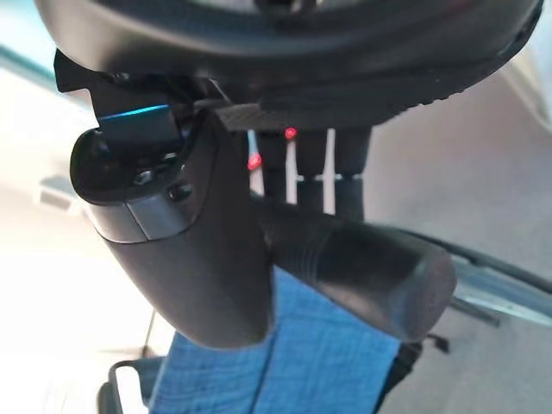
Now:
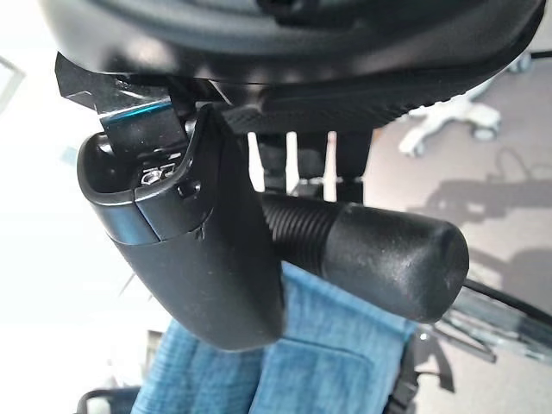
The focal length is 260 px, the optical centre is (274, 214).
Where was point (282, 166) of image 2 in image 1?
moved
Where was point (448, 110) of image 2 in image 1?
hidden
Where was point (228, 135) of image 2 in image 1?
on the gripper
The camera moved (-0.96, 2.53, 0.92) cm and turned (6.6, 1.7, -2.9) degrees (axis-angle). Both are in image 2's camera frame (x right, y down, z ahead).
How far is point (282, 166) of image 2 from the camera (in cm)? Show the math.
Same point in image 1: it moved, so can't triangulate
Depth ~ 13.4 cm
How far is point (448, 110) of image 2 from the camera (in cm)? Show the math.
Same point in image 1: hidden, so can't triangulate
Depth ~ 88.2 cm
